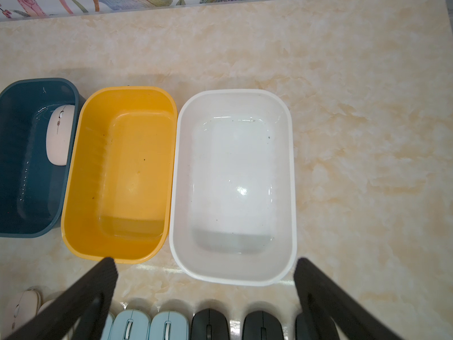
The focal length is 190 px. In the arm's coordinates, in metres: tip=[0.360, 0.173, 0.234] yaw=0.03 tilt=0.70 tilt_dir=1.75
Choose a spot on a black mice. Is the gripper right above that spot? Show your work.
Black mice: at (210, 326)
Where the gripper would land: (222, 230)
Error right in the picture: about -0.018 m
Error up in the picture: about -0.120 m
Picture right, in the arm's axes = (cos(yaw), sin(yaw)) = (cos(0.03), sin(0.03)) = (1.000, 0.030)
Picture up, in the arm's axes = (-sin(yaw), cos(yaw)) = (-0.030, 1.000)
Move = error right * picture right + error up * picture up = -0.018 * (1.000, 0.030) + (-0.120) * (-0.030, 1.000) = (-0.014, -0.121) m
Goal = tip + move = (0.360, 0.173) + (-0.014, -0.121) = (0.346, 0.052) m
Length of the move = sqrt((-0.014)^2 + (-0.121)^2) = 0.122 m
Lined up (within 0.02 m)? 0.122 >= 0.02, so no
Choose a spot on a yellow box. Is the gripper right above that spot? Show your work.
Yellow box: at (116, 213)
Where the gripper would land: (222, 230)
Error right in the picture: about -0.185 m
Error up in the picture: about 0.023 m
Picture right, in the arm's axes = (cos(yaw), sin(yaw)) = (cos(0.03), sin(0.03)) = (1.000, 0.030)
Picture up, in the arm's axes = (-sin(yaw), cos(yaw)) = (-0.030, 1.000)
Move = error right * picture right + error up * picture up = -0.185 * (1.000, 0.030) + 0.023 * (-0.030, 1.000) = (-0.186, 0.017) m
Goal = tip + move = (0.360, 0.173) + (-0.186, 0.017) = (0.174, 0.190) m
Length of the move = sqrt((-0.186)^2 + 0.017^2) = 0.187 m
Lined up (within 0.02 m)? 0.187 >= 0.02, so no
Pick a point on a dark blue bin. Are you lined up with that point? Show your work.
Dark blue bin: at (17, 200)
Where the gripper would land: (222, 230)
Error right in the picture: about -0.382 m
Error up in the picture: about 0.042 m
Picture right, in the arm's axes = (cos(yaw), sin(yaw)) = (cos(0.03), sin(0.03)) = (1.000, 0.030)
Picture up, in the arm's axes = (-sin(yaw), cos(yaw)) = (-0.030, 1.000)
Move = error right * picture right + error up * picture up = -0.382 * (1.000, 0.030) + 0.042 * (-0.030, 1.000) = (-0.383, 0.031) m
Goal = tip + move = (0.360, 0.173) + (-0.383, 0.031) = (-0.023, 0.204) m
Length of the move = sqrt((-0.383)^2 + 0.031^2) = 0.384 m
Lined up (within 0.02 m)? 0.384 >= 0.02, so no
